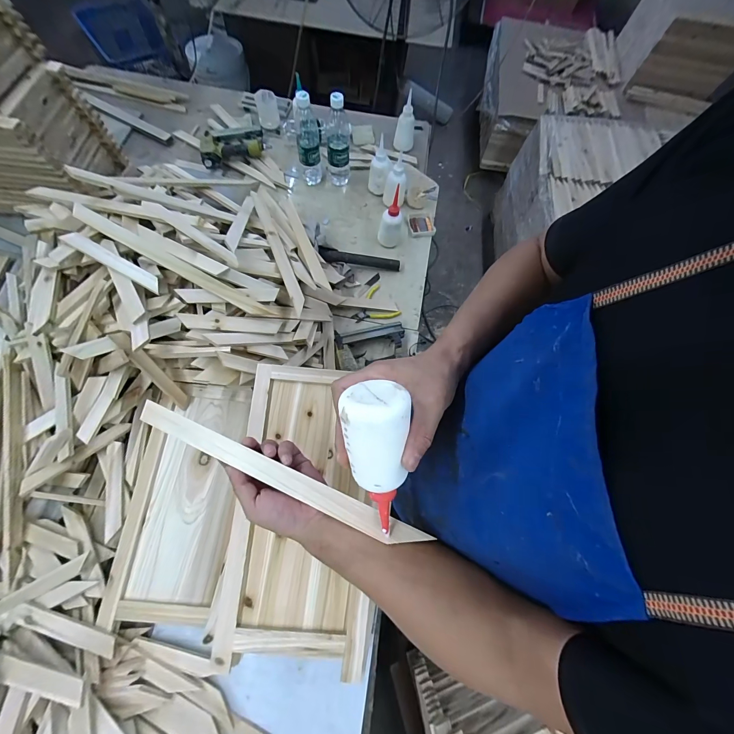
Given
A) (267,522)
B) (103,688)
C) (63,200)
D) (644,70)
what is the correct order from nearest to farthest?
(267,522)
(103,688)
(63,200)
(644,70)

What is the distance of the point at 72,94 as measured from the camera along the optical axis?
0.73 metres

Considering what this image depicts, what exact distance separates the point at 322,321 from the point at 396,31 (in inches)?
52.62

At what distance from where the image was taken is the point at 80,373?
61.2cm

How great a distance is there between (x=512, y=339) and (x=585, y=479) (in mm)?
142

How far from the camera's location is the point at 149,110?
1065mm

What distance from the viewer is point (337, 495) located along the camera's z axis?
14.37 inches

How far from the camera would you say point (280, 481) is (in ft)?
1.24

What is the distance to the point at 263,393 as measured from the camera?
0.58m

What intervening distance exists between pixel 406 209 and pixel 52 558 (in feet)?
3.62

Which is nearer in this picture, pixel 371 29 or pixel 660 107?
pixel 371 29

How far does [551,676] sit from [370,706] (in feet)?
1.67

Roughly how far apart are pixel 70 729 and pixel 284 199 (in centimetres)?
114.6

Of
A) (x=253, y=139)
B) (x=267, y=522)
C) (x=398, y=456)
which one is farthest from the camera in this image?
(x=253, y=139)

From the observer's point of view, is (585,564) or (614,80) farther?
(614,80)

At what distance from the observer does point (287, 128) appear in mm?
986

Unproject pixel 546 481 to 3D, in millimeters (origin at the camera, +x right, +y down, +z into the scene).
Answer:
(127, 81, 225)

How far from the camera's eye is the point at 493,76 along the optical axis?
1.57 meters

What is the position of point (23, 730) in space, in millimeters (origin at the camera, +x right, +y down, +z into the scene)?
(-494, 522, 456)

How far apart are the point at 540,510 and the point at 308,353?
57.5 cm

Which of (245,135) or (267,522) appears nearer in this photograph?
(267,522)

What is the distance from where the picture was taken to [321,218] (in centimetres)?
92.4

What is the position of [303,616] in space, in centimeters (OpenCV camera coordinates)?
(-9.4, 36.7, 46.7)
